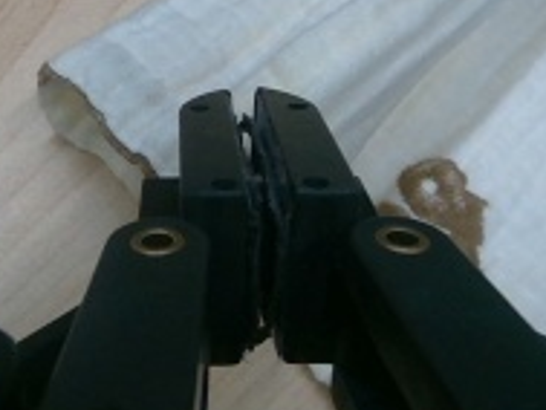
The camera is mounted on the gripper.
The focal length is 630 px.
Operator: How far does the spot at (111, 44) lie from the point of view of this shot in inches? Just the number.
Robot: 5.6
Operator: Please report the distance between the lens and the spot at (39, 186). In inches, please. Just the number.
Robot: 6.0
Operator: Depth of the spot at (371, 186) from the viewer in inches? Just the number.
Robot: 6.6
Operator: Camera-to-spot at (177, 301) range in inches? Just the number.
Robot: 2.6
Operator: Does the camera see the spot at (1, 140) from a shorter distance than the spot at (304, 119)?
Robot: No
